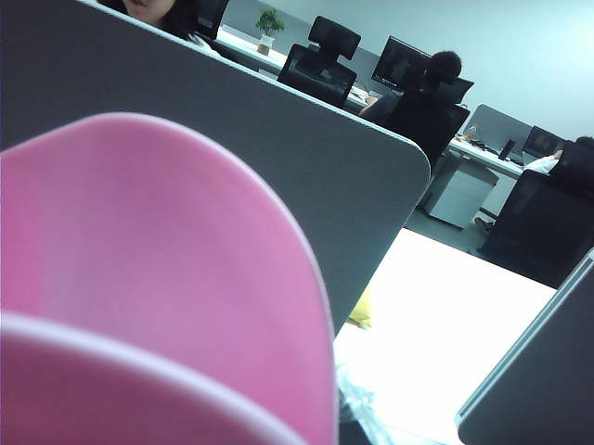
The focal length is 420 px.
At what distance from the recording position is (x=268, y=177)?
397 mm

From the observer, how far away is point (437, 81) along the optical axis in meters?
2.606

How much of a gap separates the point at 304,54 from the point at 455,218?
232.0cm

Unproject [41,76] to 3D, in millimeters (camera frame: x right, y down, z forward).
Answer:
(-227, -126, 368)

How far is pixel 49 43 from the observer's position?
0.356 m

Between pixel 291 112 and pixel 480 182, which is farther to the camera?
pixel 480 182

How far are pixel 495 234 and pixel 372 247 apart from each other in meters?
1.596

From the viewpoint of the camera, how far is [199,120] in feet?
1.235

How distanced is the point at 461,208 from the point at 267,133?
4.043 m

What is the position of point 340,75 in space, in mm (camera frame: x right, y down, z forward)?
(244, -941, 2728)

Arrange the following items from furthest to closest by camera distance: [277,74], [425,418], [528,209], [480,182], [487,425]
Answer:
[480,182], [277,74], [528,209], [425,418], [487,425]

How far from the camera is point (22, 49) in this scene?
0.360m

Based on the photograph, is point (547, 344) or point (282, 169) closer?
point (282, 169)

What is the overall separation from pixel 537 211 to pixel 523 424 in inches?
57.50

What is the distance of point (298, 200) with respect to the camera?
406 millimetres

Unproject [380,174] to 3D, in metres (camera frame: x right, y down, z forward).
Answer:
(0.073, -0.043, 0.390)

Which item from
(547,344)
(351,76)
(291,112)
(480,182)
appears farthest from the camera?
(480,182)

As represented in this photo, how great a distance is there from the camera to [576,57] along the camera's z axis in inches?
157.47

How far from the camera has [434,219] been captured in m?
4.196

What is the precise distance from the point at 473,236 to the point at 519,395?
394.8 cm

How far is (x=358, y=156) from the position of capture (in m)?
0.383

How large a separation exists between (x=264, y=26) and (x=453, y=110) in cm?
167.1

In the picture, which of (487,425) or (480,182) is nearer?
(487,425)
